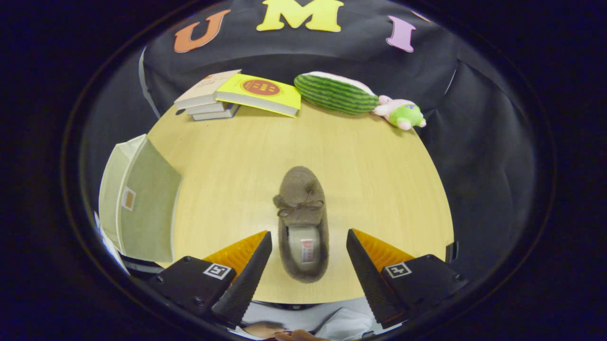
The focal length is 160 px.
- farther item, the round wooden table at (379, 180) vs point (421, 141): point (421, 141)
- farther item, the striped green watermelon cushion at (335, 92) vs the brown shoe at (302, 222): the striped green watermelon cushion
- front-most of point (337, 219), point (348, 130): point (337, 219)
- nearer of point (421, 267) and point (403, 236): point (421, 267)
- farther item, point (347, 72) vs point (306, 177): point (347, 72)
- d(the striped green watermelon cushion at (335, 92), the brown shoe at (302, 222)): 0.43 m
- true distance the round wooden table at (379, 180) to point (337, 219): 0.16 m
